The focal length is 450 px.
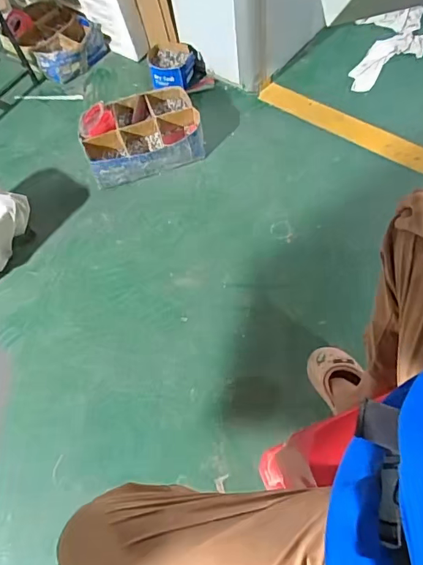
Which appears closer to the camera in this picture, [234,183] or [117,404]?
[117,404]

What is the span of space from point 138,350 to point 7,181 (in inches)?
31.28

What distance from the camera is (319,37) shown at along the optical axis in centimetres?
157.6

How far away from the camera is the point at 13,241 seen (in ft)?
4.424

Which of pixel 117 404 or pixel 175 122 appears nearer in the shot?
pixel 117 404

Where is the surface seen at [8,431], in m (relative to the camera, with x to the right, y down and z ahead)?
(-0.468, 0.342, 1.075)

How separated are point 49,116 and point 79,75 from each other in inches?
8.54

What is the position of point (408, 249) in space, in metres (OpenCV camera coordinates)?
(0.292, -0.051, 0.649)

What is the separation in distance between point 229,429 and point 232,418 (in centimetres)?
2.6

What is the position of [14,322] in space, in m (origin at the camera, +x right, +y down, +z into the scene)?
(-0.525, 0.102, 1.229)

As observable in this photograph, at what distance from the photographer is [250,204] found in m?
1.357

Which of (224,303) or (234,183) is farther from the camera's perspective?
(234,183)

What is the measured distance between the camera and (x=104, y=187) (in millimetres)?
1402

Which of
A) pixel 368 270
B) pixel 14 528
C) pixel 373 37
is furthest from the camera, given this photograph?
pixel 373 37

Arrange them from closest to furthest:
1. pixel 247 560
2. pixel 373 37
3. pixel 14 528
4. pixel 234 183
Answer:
pixel 247 560, pixel 14 528, pixel 234 183, pixel 373 37

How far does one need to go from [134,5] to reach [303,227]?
103.1 cm

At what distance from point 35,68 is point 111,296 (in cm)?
101.6

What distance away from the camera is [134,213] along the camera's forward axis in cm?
137.7

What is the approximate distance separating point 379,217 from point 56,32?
129.0cm

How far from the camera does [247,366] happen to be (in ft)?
3.580

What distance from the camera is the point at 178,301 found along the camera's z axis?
1210 millimetres

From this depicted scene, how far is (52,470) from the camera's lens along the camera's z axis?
1.028 meters

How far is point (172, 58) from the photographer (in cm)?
157.5
